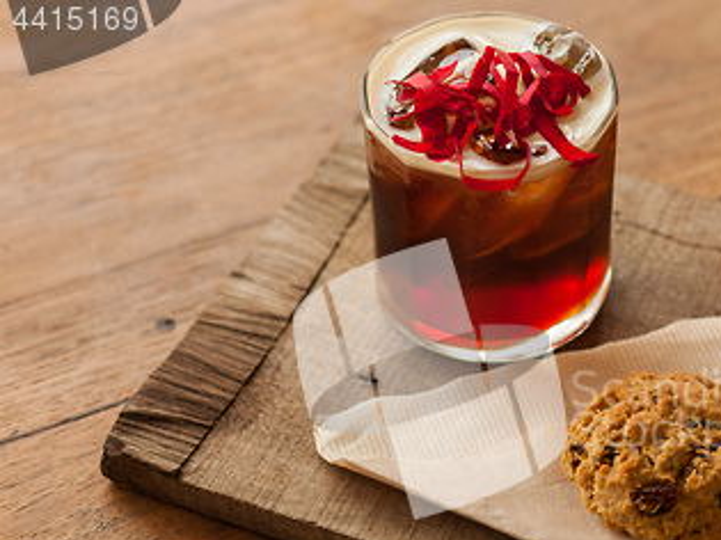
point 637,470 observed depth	23 inches
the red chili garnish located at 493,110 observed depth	24 inches
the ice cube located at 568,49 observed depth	25 inches
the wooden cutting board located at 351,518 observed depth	24 inches
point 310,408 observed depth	25 inches
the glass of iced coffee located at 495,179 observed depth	24 inches
